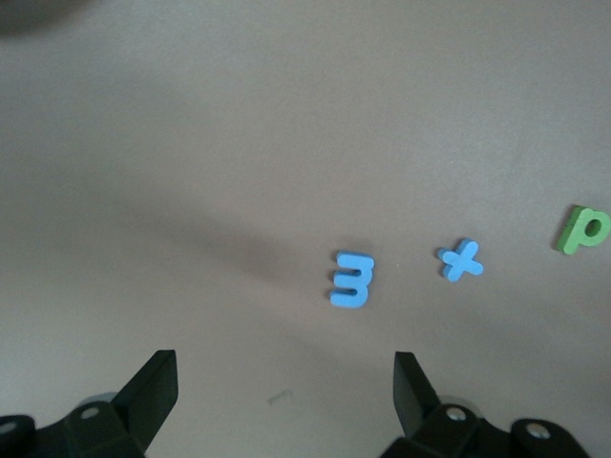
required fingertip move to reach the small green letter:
right: 19.8 cm; up: 5.9 cm; forward: 8.7 cm
